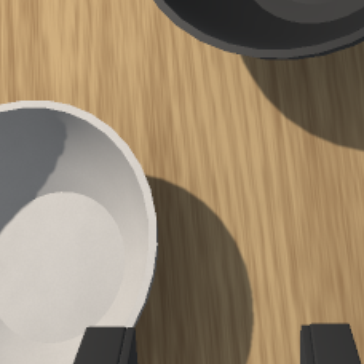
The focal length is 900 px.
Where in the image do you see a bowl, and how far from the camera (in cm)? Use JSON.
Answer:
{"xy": [13, 254], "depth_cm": 36.7}

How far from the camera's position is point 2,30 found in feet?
1.326

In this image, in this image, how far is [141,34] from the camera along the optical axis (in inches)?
14.85

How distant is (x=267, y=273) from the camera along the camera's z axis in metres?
0.330

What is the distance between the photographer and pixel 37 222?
36.7 cm
